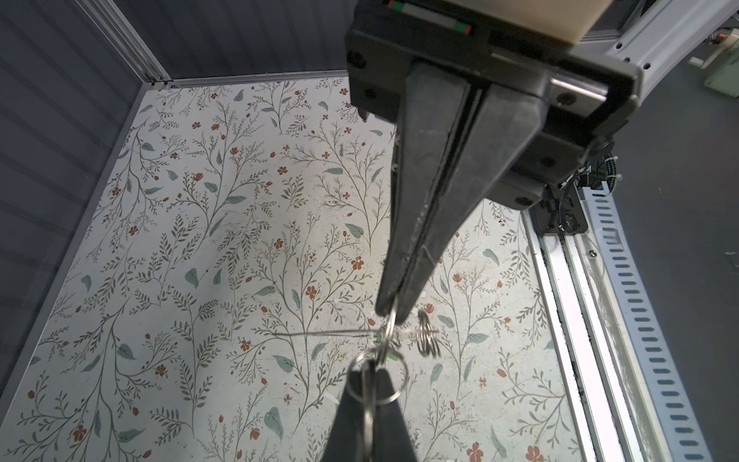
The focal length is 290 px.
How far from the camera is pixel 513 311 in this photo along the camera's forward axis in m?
0.39

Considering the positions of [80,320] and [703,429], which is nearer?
[703,429]

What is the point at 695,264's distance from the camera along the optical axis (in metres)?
0.40

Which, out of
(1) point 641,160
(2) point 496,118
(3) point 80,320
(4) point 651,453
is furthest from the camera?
(1) point 641,160

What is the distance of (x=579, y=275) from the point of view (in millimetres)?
403

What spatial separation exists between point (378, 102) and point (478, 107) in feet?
0.18

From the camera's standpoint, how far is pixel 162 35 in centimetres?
58.2

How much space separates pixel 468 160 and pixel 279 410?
1.243ft

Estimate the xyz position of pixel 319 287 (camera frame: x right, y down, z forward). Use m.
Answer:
(-0.071, 0.075, 0.417)

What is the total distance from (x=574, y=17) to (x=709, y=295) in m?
0.50

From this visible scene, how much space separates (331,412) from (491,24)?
1.265 feet

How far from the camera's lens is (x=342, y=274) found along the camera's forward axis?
423 mm

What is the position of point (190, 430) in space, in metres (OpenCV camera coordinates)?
(-0.219, 0.227, 0.359)

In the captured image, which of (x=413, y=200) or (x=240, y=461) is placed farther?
(x=240, y=461)

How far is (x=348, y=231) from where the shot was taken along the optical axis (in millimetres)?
449

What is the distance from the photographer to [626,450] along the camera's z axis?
331 mm

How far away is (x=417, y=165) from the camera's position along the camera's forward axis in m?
0.10
